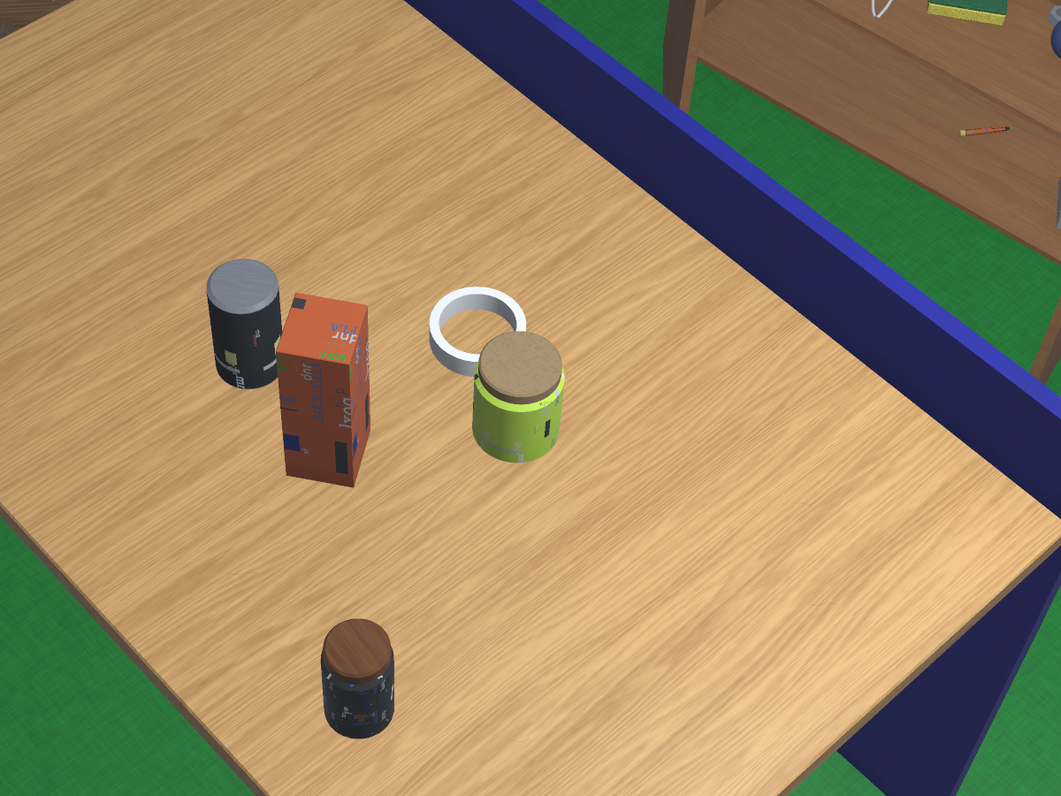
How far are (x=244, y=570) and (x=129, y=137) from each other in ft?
1.833

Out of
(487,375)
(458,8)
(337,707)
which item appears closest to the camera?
(337,707)

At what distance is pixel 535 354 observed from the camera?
1.807m

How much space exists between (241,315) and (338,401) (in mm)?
143

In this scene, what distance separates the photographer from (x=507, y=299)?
1951mm

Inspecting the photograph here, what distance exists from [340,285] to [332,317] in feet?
0.885

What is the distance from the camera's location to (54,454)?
6.044ft

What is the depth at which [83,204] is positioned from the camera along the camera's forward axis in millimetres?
2030

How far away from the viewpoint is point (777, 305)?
1.995 m

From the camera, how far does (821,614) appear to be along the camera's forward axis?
1779 millimetres

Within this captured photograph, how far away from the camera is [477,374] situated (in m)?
1.812

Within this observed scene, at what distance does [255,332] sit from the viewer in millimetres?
1828

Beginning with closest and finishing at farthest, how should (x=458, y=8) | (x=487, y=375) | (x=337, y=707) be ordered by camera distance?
(x=337, y=707), (x=487, y=375), (x=458, y=8)

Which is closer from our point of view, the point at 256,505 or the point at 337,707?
the point at 337,707

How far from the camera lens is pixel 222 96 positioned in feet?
7.001

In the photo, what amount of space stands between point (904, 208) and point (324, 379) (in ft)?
4.930

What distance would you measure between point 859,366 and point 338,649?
637mm

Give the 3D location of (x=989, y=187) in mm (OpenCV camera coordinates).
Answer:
(699, -321, 3012)

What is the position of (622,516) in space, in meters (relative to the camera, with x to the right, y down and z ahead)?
(0.085, 0.110, 1.831)

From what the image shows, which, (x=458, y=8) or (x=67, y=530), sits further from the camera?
(x=458, y=8)

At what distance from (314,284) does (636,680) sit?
53.8 centimetres

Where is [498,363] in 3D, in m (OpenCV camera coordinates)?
(-0.029, -0.032, 1.799)
